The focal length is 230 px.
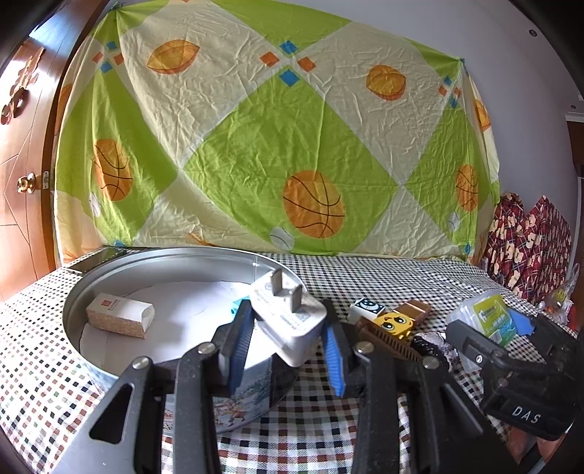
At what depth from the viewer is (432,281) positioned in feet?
1.481

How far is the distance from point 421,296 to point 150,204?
0.631 metres

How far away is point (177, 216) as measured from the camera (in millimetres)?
487

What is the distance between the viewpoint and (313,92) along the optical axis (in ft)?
1.411

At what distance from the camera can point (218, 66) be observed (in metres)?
0.377

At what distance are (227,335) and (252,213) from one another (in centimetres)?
44.6

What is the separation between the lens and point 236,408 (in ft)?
0.392

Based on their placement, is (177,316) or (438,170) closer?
(177,316)

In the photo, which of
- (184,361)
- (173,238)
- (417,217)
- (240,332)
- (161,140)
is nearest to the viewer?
(184,361)

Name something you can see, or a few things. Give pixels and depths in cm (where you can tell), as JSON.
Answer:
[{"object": "white cube", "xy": [367, 308], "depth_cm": 26.8}, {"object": "phone", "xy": [97, 261]}, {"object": "white plug adapter", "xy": [288, 321], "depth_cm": 9.4}, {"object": "small beige box", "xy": [120, 315], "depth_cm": 18.1}, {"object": "basketball-print sheet", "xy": [274, 128], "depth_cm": 44.4}, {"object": "floss box", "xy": [491, 319]}]

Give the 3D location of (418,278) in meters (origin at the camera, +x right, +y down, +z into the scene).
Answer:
(0.324, 0.070, 0.471)

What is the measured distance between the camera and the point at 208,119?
0.417 metres

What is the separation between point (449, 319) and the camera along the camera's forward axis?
0.125 metres

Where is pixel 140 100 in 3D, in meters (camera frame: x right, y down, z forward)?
(-0.358, -0.369, 0.371)

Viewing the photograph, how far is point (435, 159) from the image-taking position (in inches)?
20.30

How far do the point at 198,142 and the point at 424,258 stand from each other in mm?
703

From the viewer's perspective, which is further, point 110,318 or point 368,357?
point 110,318

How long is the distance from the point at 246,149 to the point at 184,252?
267 mm
